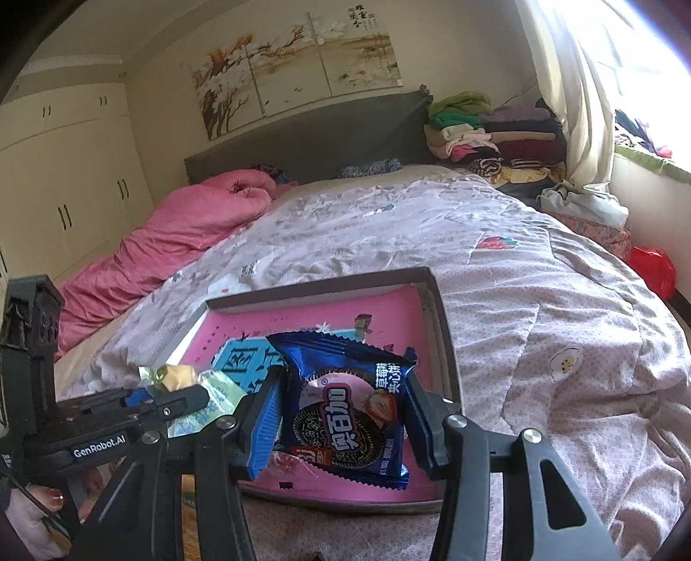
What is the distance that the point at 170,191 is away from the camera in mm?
2154

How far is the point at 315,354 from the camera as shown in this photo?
0.104m

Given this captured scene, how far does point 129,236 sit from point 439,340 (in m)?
0.856

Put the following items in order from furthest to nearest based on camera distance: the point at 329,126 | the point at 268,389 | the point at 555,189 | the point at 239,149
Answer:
the point at 239,149, the point at 329,126, the point at 555,189, the point at 268,389

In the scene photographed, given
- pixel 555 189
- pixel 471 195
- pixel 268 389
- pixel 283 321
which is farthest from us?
pixel 555 189

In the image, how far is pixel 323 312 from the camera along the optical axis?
0.295m

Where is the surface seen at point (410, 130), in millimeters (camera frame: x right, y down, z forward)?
(500, -1256, 1599)

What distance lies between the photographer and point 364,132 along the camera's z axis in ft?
5.447

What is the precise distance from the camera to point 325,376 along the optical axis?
0.099 meters

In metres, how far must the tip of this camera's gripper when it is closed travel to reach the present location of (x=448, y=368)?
0.082

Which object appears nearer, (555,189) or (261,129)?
(555,189)

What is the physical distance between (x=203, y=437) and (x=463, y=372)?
0.582 ft

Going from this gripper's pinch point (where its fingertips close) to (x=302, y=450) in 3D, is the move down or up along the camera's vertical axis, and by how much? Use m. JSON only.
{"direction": "down", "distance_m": 0.026}

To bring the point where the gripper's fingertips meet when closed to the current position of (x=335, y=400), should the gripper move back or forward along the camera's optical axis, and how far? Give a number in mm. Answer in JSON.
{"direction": "back", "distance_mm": 33}

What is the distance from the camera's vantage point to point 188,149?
6.377 feet

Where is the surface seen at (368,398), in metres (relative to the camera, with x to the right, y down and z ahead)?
(0.010, 0.037, 0.095)

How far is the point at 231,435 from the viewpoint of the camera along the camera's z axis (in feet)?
0.220

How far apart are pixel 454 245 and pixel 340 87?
2094mm

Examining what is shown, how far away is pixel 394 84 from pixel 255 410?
7.816ft

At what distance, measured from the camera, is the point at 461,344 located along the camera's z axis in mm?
209

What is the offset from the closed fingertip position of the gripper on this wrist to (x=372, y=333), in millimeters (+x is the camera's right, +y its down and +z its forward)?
(27, -6, 117)

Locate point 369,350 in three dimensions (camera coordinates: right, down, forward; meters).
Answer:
(0.011, 0.019, 0.104)

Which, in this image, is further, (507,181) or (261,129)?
(261,129)

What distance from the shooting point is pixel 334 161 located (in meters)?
1.772

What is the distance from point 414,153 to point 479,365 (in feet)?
6.286

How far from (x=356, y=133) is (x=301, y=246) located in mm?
1608

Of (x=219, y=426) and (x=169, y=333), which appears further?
(x=169, y=333)
